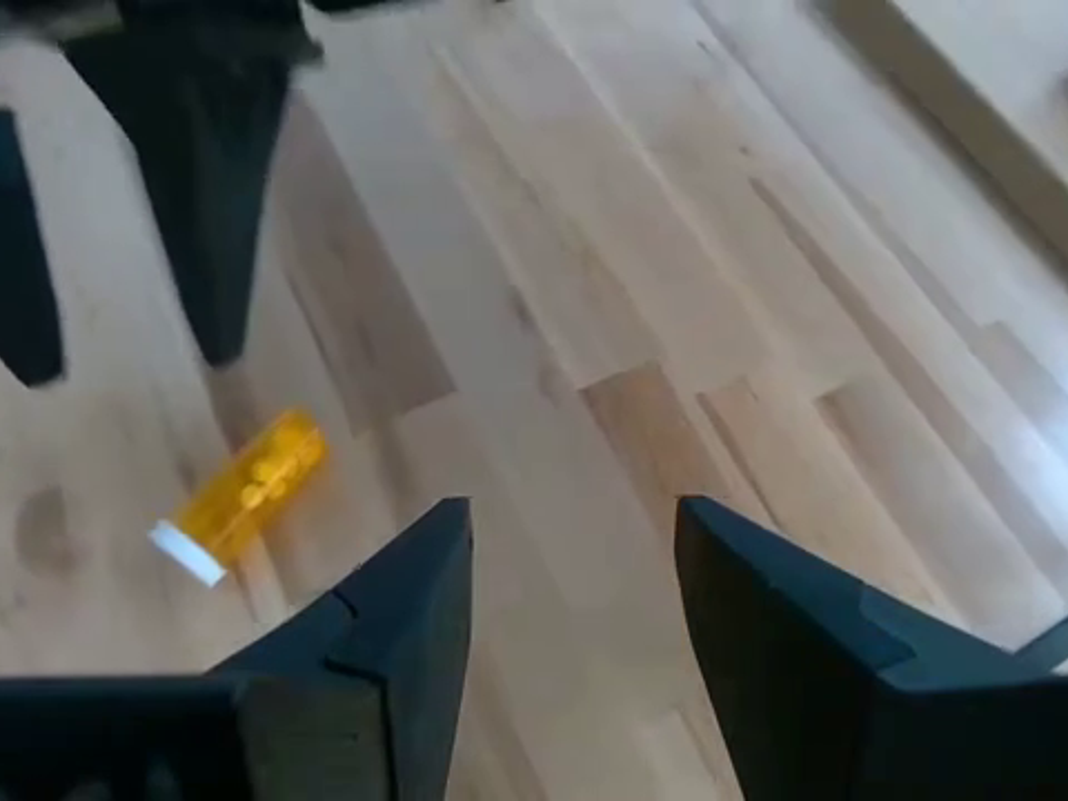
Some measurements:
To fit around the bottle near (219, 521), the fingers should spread 0.023 meters.
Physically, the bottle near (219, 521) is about 0.064 meters in length.
